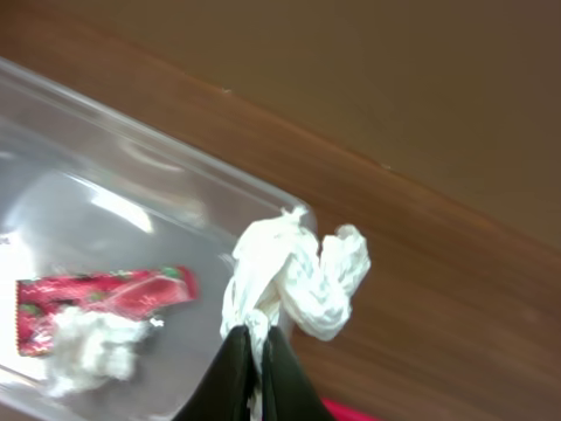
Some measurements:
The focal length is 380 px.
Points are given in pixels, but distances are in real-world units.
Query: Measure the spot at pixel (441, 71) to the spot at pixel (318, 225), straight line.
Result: approx. 7.4 in
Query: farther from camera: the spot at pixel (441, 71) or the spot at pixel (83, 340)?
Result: the spot at pixel (441, 71)
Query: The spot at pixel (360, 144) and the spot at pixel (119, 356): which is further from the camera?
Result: the spot at pixel (360, 144)
